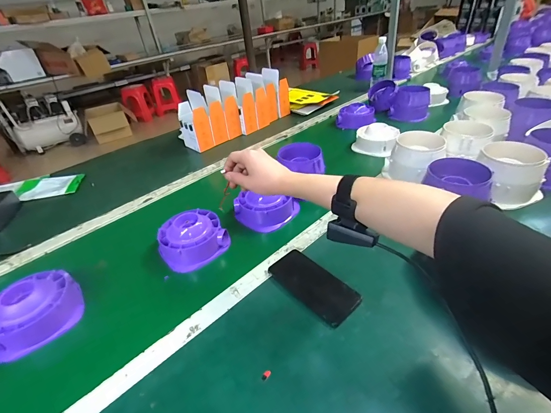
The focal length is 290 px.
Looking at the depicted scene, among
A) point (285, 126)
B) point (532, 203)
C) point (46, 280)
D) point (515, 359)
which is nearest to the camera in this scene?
point (515, 359)

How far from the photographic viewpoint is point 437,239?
1.011 ft

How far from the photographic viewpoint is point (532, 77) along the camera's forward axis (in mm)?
1039

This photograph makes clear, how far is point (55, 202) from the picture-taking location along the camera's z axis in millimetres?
802

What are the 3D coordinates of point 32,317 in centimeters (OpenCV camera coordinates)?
(-39.2, 17.9, 46.8)

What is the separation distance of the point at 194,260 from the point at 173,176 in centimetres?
42.5

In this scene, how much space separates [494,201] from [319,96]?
0.790 meters

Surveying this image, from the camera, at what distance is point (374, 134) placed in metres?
0.879

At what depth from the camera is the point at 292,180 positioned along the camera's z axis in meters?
0.428

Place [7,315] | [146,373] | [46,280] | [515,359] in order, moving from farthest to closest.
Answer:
[46,280], [7,315], [146,373], [515,359]

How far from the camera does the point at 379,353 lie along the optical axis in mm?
405

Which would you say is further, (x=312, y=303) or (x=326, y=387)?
(x=312, y=303)

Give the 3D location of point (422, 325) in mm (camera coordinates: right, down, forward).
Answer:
(214, 173, 422)

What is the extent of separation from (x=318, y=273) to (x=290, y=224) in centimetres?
21.8

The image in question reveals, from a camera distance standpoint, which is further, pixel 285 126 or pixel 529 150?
pixel 285 126

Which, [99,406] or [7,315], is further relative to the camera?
[7,315]

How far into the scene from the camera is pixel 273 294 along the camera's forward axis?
49.4cm

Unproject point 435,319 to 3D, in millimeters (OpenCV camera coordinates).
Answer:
(234, 165, 423)

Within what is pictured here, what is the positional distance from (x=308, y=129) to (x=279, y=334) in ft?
2.845

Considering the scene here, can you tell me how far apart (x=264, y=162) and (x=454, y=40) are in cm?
198.5

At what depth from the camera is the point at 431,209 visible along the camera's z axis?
1.005 ft

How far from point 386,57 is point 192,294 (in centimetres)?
125.5

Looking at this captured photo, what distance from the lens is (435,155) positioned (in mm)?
667
